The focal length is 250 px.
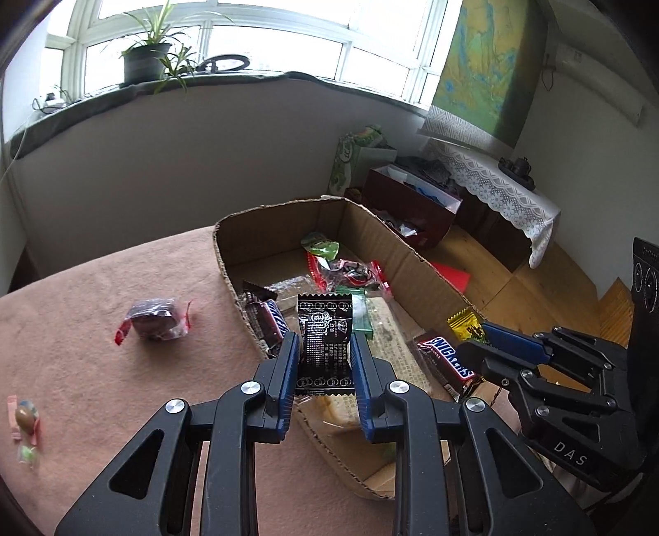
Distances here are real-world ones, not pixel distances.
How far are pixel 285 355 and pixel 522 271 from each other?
1259 mm

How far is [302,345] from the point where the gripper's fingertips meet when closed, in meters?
0.02

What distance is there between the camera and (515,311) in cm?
70.7

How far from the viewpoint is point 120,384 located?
0.15m

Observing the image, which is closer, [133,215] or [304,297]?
[304,297]

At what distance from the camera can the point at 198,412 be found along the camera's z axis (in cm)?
6.8

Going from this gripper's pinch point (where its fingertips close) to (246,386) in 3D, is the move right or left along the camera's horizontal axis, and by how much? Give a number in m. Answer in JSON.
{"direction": "left", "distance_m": 0.027}

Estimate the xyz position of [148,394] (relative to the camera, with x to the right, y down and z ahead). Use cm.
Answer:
(-14.1, 9.7, 15.1)

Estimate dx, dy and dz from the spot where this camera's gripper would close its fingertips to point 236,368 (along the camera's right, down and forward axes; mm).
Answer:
(-72, 43, 59)

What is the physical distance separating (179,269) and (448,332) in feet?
0.95

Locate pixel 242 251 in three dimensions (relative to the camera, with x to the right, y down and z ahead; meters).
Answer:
(-0.087, -0.024, 0.258)

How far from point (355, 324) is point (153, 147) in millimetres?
660

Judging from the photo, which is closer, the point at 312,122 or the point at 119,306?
the point at 119,306

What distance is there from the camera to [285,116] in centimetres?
64.4

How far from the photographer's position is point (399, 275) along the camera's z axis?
0.858ft

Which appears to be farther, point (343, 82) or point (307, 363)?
point (343, 82)

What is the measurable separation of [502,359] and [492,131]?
1770 millimetres

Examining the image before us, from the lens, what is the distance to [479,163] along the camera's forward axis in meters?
0.87

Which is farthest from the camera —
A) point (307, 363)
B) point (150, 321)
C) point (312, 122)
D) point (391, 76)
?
point (391, 76)

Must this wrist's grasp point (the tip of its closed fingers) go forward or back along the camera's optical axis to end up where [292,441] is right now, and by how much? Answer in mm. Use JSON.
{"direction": "forward", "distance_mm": 25}

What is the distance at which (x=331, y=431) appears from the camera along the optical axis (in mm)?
157

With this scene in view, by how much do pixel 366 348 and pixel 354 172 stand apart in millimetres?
805

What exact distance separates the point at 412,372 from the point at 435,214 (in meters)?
0.64

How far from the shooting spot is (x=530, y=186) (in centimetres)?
88.8

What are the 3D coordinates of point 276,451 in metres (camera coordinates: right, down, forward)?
(-0.034, 0.127, 0.147)

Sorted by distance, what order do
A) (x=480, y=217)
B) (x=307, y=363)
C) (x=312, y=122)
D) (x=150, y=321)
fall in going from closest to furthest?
1. (x=307, y=363)
2. (x=150, y=321)
3. (x=312, y=122)
4. (x=480, y=217)

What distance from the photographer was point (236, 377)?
0.603ft
